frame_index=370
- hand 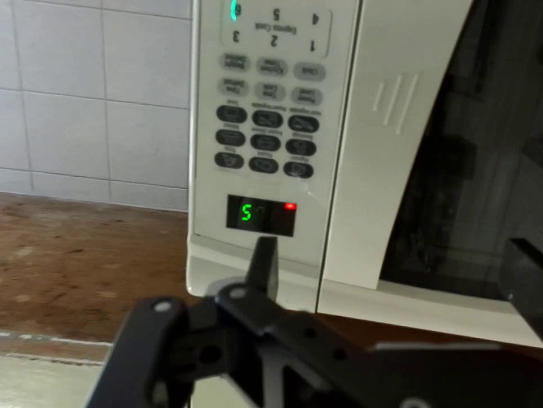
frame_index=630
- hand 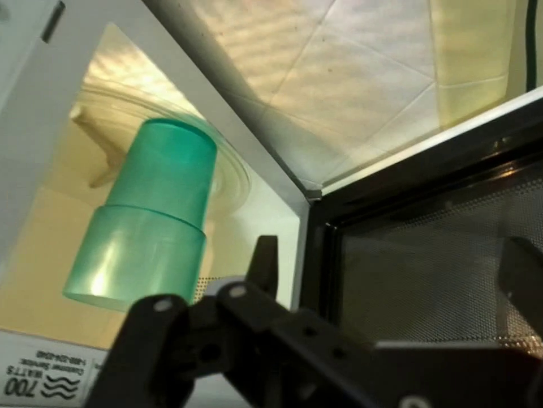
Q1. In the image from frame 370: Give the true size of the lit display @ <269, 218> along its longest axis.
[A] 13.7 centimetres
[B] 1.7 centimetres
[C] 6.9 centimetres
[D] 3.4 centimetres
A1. [D] 3.4 centimetres

